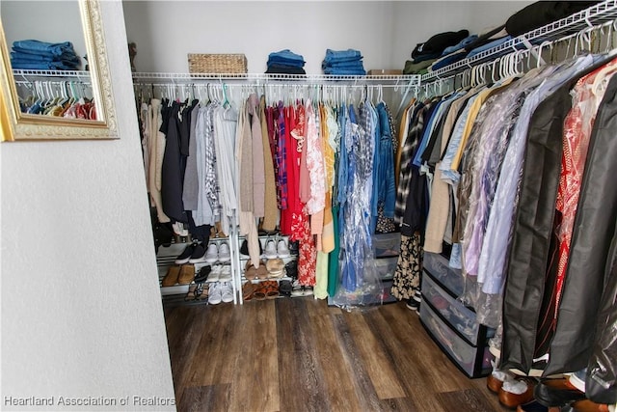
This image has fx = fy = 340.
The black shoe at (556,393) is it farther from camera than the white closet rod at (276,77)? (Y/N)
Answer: N.
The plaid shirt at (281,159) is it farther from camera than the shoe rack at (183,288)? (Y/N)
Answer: N.
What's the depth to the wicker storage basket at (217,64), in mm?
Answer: That's 2528 mm.
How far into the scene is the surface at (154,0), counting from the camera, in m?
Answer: 2.703 m from the camera.
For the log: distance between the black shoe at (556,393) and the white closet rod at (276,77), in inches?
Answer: They're about 97.5 in apart.
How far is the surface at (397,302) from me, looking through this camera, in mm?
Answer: Depth: 2815 mm.
